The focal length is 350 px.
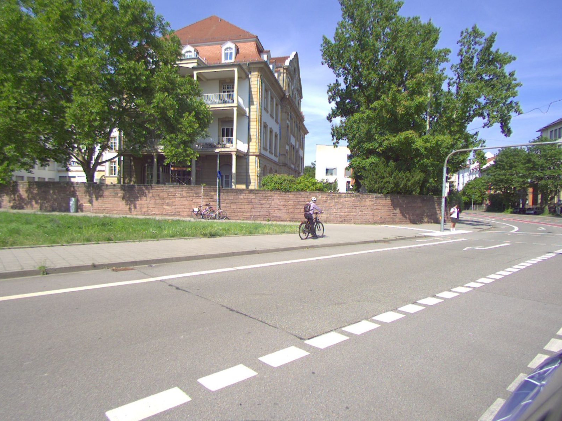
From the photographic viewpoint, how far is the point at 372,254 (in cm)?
1154

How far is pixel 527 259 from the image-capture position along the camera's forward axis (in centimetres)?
1108

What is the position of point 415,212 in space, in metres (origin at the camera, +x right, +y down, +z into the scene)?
(10.98, 0.14, 29.48)

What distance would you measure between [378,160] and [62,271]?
78.4ft

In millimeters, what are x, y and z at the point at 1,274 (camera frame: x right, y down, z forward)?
(-5522, 1221, 6536)

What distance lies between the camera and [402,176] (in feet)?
87.3

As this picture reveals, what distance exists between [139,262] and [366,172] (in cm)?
2271

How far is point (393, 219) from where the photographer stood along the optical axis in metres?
28.2

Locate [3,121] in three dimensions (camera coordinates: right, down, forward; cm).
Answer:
(-1784, -550, 2117)

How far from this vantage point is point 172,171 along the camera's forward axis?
38.7 m

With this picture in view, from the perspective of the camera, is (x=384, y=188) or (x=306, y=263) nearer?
(x=306, y=263)

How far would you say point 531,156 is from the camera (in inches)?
2906

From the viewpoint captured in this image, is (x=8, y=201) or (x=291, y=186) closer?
(x=291, y=186)

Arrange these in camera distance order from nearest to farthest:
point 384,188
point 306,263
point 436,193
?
point 306,263 < point 384,188 < point 436,193

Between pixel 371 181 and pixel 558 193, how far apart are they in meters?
64.4

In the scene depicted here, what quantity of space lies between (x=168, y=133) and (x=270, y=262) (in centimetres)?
1895

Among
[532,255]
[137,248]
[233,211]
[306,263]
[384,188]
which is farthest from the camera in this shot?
[384,188]

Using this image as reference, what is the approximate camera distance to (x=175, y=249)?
1013 cm

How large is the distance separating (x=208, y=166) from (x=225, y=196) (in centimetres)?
1425

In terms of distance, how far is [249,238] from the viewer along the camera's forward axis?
1347 centimetres

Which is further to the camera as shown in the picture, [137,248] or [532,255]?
[532,255]

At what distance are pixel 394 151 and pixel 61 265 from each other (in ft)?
83.3

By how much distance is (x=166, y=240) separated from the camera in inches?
464
